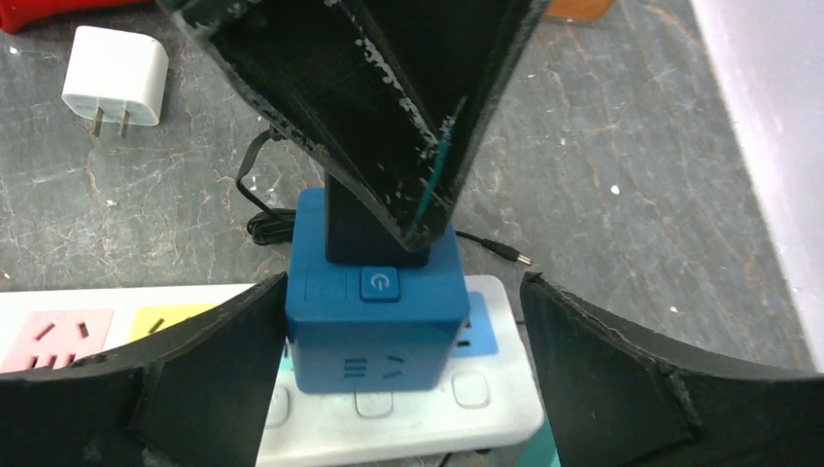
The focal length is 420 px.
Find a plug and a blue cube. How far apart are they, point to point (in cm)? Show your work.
Plug: at (369, 234), depth ≈ 12.7 cm
Blue cube: at (374, 315), depth ≈ 12.8 cm
Difference in the image plane ≈ 2.5 cm
Depth difference = 12.8 − 12.7 = 0.1 cm
Total distance = √(difference in the image plane² + depth difference²) = √(2.5² + 0.1²) = 2.5 cm
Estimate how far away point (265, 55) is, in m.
0.075
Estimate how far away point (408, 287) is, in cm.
13.5
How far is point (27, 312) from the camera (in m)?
0.174
